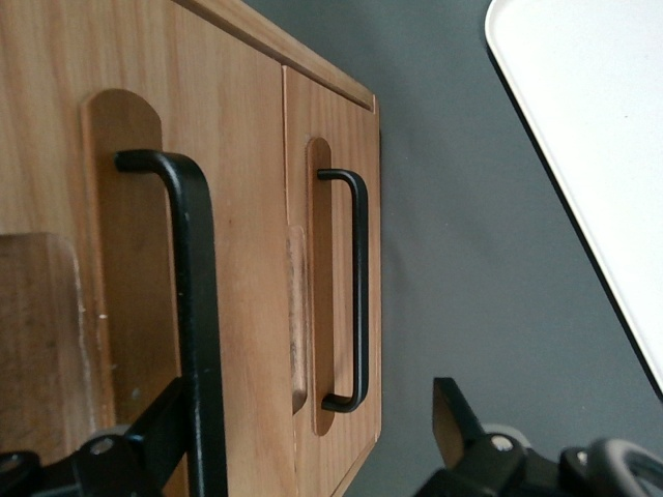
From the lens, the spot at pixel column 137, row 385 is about 0.144m away.
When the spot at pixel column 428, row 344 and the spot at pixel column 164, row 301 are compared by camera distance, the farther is the spot at pixel column 428, row 344.
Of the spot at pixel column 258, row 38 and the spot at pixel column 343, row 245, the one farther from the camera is the spot at pixel column 343, row 245.
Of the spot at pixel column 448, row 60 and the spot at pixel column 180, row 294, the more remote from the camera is the spot at pixel column 448, row 60.
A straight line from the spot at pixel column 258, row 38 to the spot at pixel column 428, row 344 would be 0.302m long.
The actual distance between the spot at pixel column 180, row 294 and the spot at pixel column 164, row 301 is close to 0.031m.
